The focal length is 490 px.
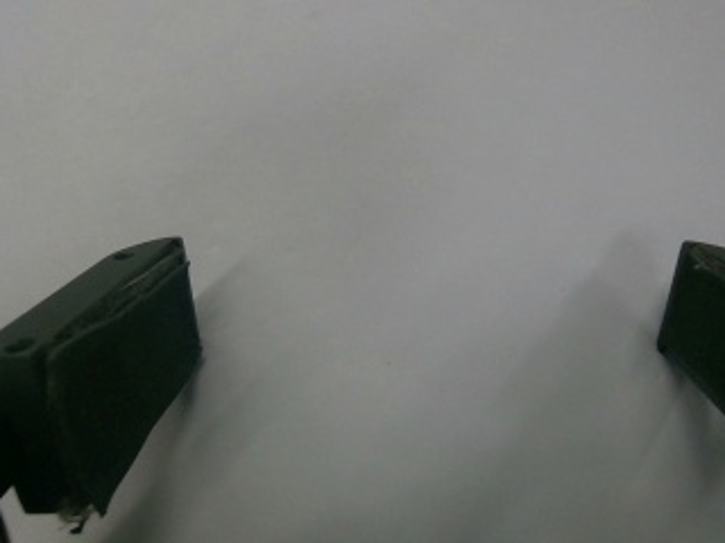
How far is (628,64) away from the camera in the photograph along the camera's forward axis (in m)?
0.124

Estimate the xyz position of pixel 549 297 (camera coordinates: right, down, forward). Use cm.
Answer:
(4.1, 0.6, 10.5)

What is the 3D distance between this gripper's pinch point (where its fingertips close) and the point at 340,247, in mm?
24

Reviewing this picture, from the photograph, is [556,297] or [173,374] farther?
[556,297]

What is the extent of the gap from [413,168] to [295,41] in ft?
0.159

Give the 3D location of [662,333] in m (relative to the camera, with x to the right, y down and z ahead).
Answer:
(0.058, 0.012, 0.091)

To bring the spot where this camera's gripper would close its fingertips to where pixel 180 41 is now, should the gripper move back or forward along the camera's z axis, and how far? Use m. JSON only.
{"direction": "forward", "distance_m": 0.021}

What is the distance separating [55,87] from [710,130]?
166 millimetres

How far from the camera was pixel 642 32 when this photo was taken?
12.8 cm

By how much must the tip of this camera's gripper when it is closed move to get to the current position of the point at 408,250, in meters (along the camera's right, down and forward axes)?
(-0.007, -0.007, -0.001)

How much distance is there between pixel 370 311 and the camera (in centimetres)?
10.4

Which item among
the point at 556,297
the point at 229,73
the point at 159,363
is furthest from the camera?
the point at 229,73

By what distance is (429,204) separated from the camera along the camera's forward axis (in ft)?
0.372

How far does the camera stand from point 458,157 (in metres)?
0.118

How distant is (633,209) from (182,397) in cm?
10.5

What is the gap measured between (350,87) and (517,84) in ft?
0.140

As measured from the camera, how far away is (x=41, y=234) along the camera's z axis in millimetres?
110

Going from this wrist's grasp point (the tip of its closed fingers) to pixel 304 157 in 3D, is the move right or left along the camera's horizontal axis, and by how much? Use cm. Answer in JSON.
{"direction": "left", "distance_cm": 3.1}

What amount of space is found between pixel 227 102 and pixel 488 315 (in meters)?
0.081

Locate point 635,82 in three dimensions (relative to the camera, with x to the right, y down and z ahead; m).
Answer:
(0.073, -0.050, 0.125)

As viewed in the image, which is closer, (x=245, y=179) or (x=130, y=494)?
(x=130, y=494)

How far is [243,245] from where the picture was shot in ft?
0.362

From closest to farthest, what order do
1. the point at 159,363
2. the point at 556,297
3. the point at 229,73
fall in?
1. the point at 159,363
2. the point at 556,297
3. the point at 229,73

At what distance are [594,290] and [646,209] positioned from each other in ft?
0.086

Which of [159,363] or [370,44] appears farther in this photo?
[370,44]

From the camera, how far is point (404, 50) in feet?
0.420

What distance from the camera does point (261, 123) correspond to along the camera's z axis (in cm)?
12.0
